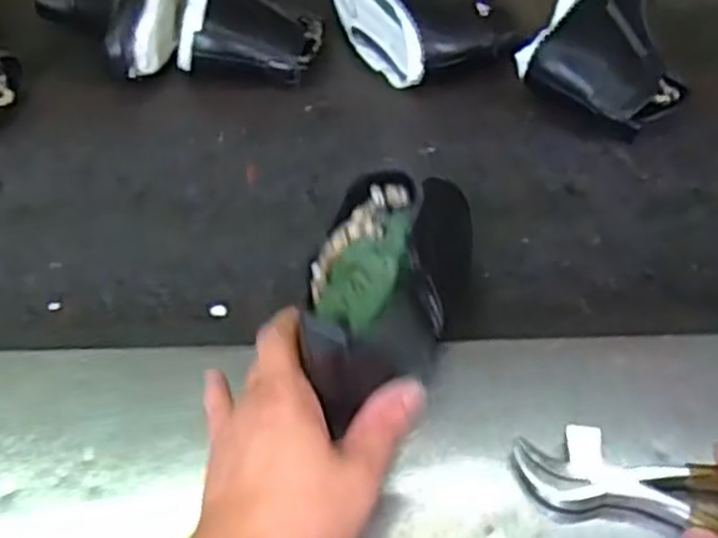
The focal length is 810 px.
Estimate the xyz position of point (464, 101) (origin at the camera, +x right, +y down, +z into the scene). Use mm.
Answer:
(105, -165, 797)

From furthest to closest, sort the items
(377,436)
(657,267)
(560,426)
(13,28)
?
(13,28), (657,267), (560,426), (377,436)

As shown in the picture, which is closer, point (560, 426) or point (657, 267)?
point (560, 426)

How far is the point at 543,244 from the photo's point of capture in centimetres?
64.4

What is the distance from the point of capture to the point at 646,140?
0.745 meters

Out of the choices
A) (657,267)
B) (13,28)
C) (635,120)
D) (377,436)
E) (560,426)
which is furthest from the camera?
(13,28)

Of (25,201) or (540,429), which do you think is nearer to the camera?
(540,429)

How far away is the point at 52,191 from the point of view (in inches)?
27.06

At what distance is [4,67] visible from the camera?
77.7cm

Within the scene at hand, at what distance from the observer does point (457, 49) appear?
0.797 m

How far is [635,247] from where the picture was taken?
2.141 ft

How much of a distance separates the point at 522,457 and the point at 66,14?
2.205ft

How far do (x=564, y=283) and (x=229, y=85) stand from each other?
396mm

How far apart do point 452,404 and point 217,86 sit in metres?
0.455

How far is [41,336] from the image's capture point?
0.573 m

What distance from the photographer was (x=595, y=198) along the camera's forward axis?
0.688 m

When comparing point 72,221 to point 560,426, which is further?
point 72,221

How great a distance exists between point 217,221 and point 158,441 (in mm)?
244

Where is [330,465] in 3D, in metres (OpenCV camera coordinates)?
(-0.013, 0.092, 0.384)

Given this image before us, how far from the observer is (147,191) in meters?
0.686

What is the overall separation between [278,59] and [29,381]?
418 millimetres

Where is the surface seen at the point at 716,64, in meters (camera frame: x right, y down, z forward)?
(0.370, -0.212, 0.830)

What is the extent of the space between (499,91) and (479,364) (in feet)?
1.248
